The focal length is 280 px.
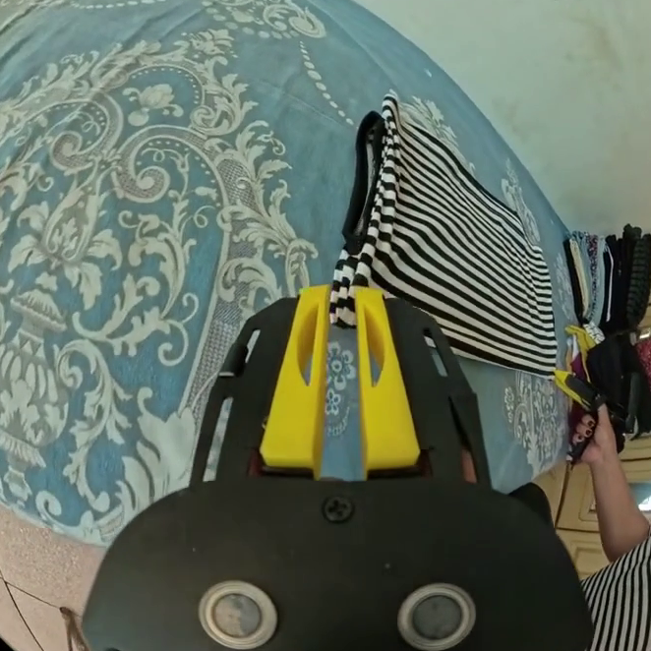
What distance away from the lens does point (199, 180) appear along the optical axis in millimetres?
191

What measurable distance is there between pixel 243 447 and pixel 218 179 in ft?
0.698

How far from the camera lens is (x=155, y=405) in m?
0.157

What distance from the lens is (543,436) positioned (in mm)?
454

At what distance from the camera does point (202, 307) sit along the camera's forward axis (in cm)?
18.2

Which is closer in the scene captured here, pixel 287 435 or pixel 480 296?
pixel 287 435

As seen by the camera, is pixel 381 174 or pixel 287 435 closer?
pixel 287 435

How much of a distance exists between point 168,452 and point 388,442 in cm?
15.7

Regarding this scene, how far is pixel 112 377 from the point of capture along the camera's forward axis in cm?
14.4

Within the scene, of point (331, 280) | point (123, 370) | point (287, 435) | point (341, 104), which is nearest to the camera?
point (287, 435)

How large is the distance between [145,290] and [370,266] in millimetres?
179

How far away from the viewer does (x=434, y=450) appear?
0.211 feet

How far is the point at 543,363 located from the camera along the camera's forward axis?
477mm

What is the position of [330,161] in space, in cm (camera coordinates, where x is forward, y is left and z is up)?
(26.5, -0.5, 17.5)

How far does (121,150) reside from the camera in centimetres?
15.6

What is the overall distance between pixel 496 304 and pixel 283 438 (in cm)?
43.3

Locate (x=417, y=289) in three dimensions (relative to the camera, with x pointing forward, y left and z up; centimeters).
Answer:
(29.0, -10.1, 3.8)

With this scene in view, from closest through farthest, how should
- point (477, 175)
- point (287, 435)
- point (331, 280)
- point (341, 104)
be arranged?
point (287, 435) < point (331, 280) < point (341, 104) < point (477, 175)

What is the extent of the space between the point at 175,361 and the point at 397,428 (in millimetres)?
153

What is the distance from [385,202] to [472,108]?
669mm

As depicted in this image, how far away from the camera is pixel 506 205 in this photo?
1.769ft

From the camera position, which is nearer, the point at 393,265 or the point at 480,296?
the point at 393,265

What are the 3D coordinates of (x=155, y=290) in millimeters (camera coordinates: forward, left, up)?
(167, 115, 22)
